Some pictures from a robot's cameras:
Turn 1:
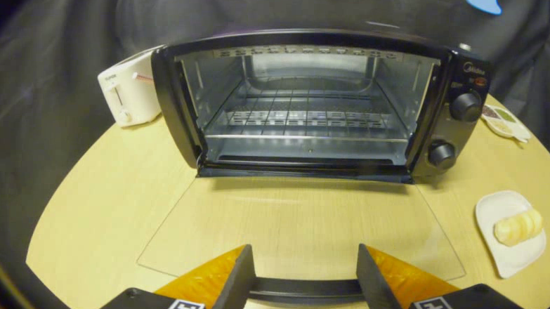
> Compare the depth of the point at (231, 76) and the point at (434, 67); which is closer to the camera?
The point at (434, 67)
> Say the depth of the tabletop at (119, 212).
27.1 cm
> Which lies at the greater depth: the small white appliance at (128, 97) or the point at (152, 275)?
The small white appliance at (128, 97)
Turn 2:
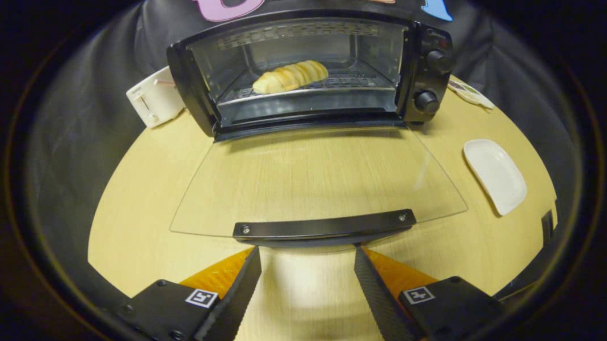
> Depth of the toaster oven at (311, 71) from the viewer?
18.9 cm
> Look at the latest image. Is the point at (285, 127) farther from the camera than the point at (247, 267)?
Yes
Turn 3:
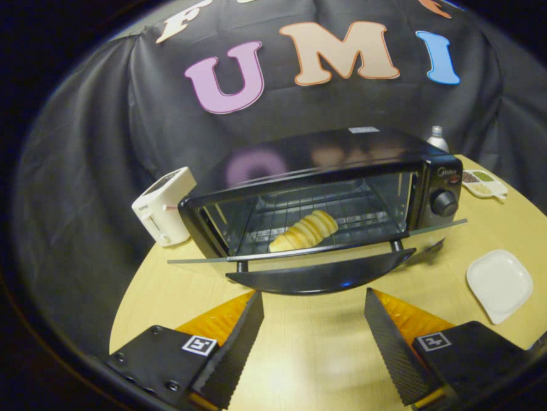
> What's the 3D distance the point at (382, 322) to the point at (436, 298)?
19.2 cm
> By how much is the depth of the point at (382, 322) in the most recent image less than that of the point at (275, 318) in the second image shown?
3.2 cm
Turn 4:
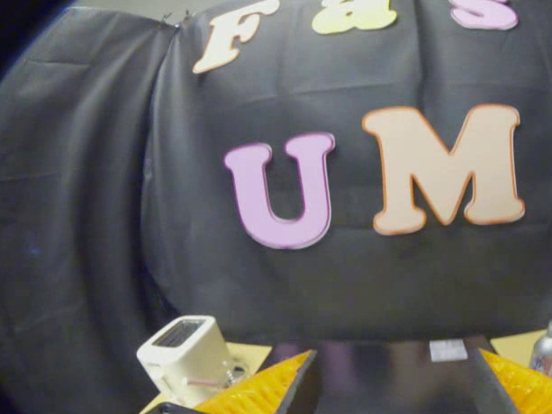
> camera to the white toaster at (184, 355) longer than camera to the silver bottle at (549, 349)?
Yes
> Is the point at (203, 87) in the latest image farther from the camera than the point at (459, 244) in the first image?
Yes
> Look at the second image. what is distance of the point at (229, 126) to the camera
23.0 cm
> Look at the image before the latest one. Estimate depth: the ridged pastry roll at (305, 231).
24.1 cm
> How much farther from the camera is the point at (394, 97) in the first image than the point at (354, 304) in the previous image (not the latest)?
4.9 cm
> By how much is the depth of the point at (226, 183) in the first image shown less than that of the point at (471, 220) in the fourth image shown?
23.8 cm
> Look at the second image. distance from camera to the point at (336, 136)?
23.2 cm
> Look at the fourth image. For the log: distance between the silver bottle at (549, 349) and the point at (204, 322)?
66.6 cm
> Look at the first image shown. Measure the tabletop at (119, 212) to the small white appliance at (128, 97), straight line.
25.3 cm
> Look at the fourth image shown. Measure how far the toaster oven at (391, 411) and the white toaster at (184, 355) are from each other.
36.7 cm
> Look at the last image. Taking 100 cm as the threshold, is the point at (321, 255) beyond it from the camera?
No
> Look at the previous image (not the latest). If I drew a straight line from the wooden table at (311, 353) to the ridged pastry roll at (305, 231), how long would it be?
18.1 cm
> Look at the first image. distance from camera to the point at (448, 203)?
21.4 cm
